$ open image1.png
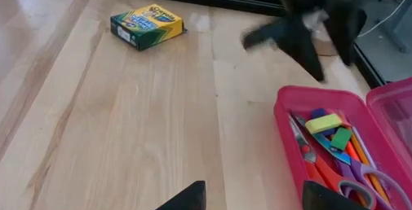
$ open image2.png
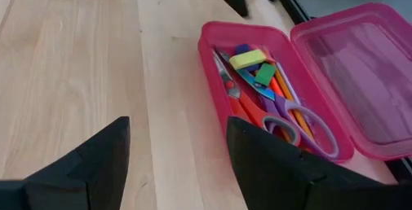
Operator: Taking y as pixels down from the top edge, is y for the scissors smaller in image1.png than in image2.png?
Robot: no
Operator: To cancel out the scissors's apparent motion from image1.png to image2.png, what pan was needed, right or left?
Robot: left
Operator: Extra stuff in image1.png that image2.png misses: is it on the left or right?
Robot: left
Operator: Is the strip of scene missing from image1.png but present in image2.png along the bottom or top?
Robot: bottom
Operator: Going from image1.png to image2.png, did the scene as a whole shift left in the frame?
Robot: yes
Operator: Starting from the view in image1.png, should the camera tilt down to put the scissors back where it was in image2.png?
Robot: yes
